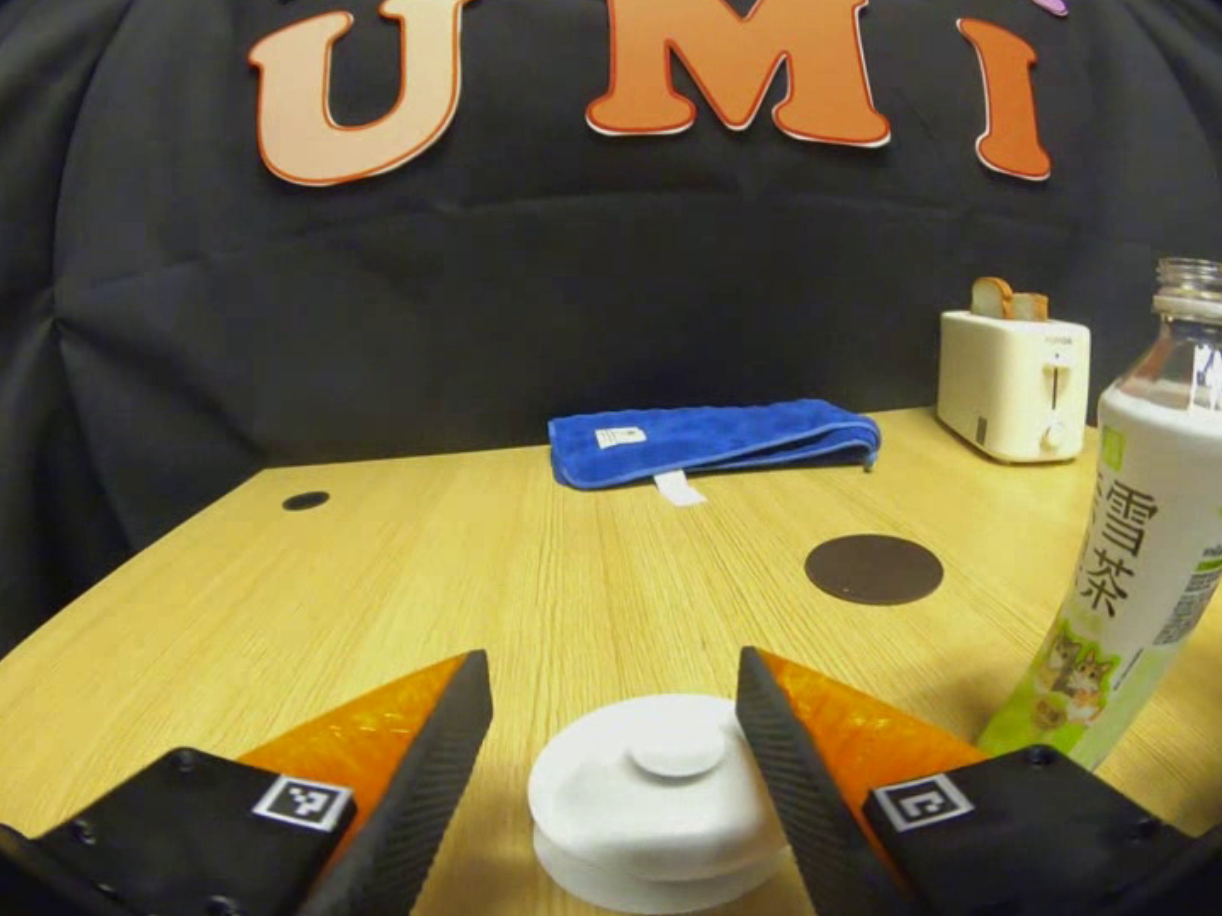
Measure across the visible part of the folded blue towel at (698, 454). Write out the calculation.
Actual size ≈ 32.5 cm
Edge pixels: (551, 464), (879, 443)
Size in pixels = √((879 - 551)² + (464 - 443)²) = 329 px
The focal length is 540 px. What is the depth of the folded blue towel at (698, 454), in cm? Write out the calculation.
Distance from the camera = focal length · actual size / size in pixels = 540 · 32.5 / 329 = 53.3 cm
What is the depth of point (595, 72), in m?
0.473
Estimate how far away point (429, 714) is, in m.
0.107
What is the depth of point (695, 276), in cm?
56.9
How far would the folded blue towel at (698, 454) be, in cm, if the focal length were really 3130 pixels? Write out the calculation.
Distance from the camera = focal length · actual size / size in pixels = 3130 · 32.5 / 329 = 309.2 cm
